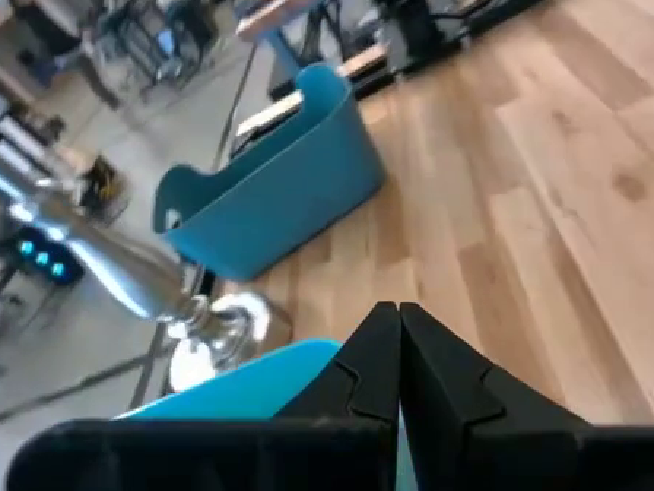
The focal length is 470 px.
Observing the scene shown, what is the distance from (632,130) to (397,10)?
0.41 metres

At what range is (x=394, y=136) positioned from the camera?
0.64 meters

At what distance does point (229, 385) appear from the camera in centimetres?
31.5

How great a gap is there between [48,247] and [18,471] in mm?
3795

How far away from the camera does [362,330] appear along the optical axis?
0.09m

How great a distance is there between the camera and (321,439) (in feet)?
0.12

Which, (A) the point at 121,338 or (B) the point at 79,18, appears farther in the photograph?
(B) the point at 79,18

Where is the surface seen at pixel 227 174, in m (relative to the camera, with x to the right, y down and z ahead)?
(-0.140, -0.100, 0.682)

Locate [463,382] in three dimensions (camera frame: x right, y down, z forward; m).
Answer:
(0.020, 0.020, 0.067)

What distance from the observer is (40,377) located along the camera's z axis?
2701 mm

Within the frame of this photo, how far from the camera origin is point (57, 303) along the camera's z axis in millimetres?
3347

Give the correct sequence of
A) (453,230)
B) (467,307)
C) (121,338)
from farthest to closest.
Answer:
(121,338)
(453,230)
(467,307)

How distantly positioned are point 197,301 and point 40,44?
5.60m

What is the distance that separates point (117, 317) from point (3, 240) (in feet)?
3.98

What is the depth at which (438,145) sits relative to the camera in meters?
0.56

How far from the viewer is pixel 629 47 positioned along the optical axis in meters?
0.49

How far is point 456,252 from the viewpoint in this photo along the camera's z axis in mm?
434

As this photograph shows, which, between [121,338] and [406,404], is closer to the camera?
[406,404]

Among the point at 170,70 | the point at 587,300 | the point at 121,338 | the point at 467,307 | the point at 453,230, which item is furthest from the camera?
the point at 170,70

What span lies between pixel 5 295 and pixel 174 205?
371.6cm

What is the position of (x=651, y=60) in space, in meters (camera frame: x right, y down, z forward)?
(0.329, -0.187, 0.455)

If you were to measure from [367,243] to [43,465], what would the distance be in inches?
19.01

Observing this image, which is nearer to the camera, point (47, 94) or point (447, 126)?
point (447, 126)
